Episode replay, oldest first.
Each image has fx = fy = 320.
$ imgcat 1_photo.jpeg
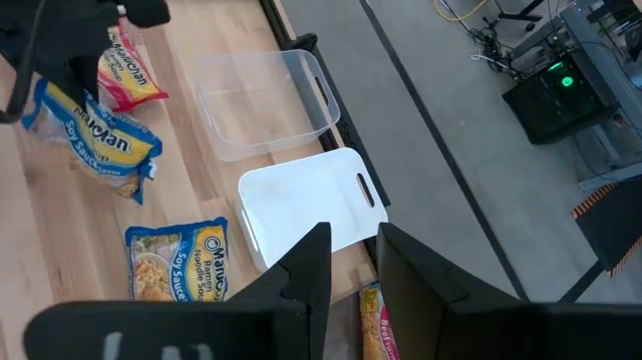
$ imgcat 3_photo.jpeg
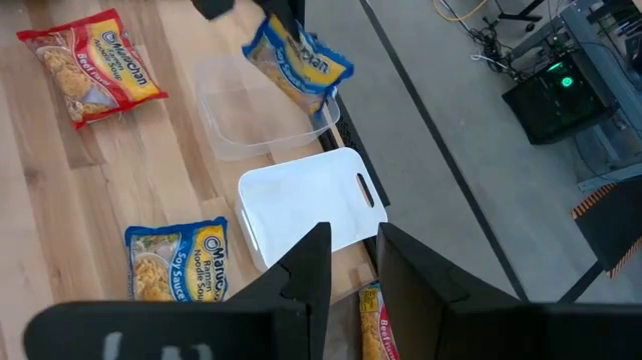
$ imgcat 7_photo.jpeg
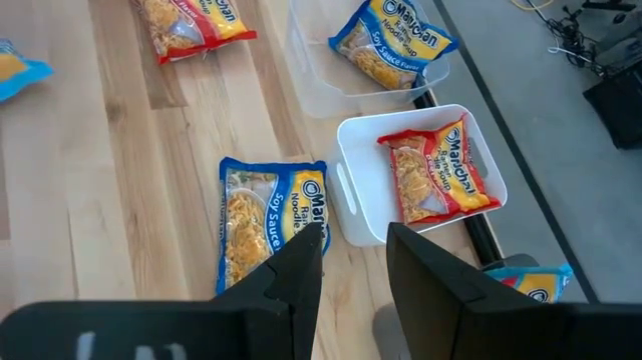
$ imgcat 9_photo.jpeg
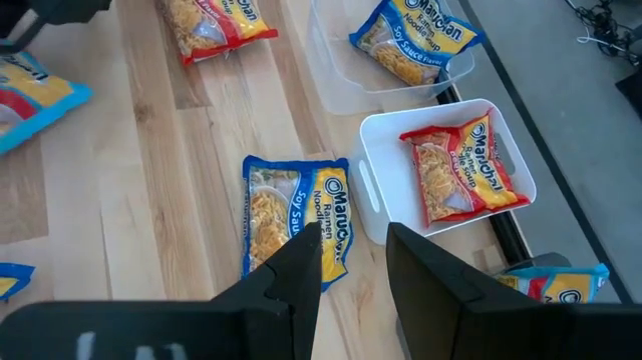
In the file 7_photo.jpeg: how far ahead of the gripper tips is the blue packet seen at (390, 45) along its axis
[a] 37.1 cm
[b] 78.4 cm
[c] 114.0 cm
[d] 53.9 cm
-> [a] 37.1 cm
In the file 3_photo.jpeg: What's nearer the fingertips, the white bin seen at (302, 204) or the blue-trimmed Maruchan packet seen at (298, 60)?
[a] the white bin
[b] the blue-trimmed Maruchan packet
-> [b] the blue-trimmed Maruchan packet
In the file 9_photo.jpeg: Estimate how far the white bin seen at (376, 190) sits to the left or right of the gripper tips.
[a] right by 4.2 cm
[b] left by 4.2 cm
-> [a] right by 4.2 cm
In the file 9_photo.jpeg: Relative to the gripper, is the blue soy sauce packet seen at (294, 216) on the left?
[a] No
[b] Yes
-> [b] Yes
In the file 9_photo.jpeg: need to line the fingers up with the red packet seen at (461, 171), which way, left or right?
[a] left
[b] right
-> [b] right
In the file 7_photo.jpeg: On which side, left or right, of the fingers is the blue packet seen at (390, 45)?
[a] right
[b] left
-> [a] right
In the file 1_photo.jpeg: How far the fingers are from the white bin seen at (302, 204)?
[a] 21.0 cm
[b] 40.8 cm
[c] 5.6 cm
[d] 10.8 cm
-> [b] 40.8 cm
